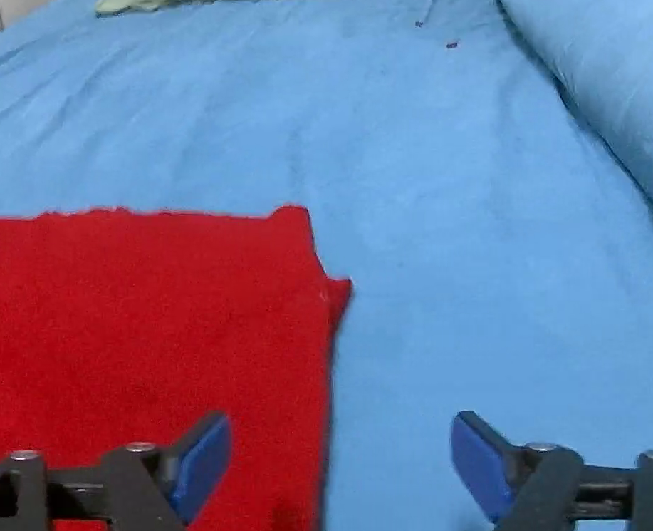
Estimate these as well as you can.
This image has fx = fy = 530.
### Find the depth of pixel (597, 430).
approximately 9.4 inches

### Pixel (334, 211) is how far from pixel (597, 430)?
approximately 9.9 inches

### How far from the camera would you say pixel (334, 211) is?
approximately 16.1 inches

